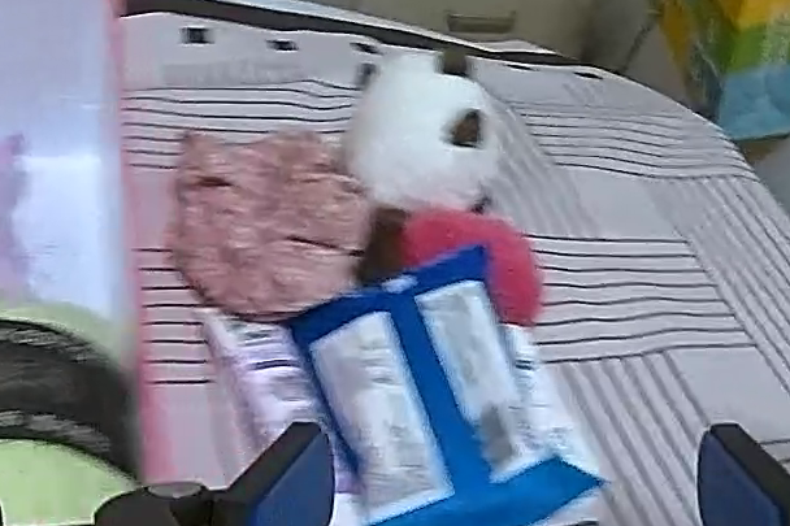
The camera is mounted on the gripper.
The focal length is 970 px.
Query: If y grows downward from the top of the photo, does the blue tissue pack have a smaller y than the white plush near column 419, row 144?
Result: no
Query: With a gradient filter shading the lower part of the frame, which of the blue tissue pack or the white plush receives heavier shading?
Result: the blue tissue pack
